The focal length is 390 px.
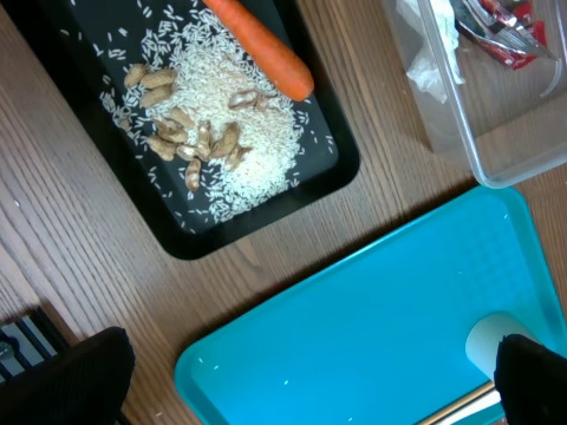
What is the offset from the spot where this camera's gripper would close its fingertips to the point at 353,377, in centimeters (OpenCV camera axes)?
(7.4, 15.5, 33.9)

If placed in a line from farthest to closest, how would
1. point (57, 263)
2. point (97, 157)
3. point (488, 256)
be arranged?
point (488, 256) → point (57, 263) → point (97, 157)

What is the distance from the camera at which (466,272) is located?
0.41 m

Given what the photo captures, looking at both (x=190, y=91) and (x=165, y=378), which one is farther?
(x=165, y=378)

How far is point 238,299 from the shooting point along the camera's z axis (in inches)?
15.54

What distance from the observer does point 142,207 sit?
33.4 centimetres

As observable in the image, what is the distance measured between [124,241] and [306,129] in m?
0.20

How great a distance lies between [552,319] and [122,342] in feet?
1.66

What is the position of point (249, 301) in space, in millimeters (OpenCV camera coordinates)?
(-34, 91, 397)

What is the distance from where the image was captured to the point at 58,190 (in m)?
0.35

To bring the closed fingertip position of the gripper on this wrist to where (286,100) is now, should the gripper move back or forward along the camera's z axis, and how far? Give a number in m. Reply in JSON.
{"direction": "forward", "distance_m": 0.244}

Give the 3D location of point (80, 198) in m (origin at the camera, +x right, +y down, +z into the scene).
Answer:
(-0.177, -0.012, 0.353)

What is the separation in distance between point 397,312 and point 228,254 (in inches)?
7.68

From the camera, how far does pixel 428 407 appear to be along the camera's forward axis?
45.9 centimetres

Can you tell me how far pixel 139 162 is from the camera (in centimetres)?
34.5

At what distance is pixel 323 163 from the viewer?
1.188 ft

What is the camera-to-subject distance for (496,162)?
0.32 meters

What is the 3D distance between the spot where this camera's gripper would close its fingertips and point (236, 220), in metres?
0.28

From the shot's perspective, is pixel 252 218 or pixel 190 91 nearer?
pixel 190 91

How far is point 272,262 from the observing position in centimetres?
38.7

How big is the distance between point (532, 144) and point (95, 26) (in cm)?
37.5

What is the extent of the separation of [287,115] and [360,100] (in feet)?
0.23

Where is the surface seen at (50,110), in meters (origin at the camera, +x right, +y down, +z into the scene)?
(-0.190, -0.084, 0.329)

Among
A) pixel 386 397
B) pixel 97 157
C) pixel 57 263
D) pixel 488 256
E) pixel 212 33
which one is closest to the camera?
pixel 212 33

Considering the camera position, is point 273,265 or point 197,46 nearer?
point 197,46

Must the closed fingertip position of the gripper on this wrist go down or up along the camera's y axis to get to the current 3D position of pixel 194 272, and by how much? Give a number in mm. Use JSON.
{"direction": "down", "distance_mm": 24}

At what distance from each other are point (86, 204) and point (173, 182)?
0.255ft
